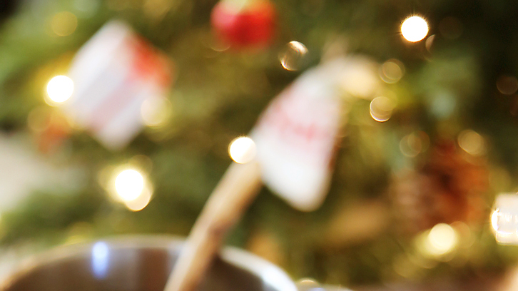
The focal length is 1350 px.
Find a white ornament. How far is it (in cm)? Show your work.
Pixel: (305, 132)
Edges: (280, 195), (332, 59)
Size in the image = sqrt((332 - 280)^2 + (195 - 59)^2) = 146 px
Physical size ≈ 7.7 cm
Distance from the camera = focal length * physical size / size in the image = 1350 * 7.7 / 146 = 71.2 cm
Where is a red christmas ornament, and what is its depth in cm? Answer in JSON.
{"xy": [245, 18], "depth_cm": 92.2}
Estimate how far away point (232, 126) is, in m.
1.07
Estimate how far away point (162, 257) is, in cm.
61.9
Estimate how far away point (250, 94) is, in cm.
105.7
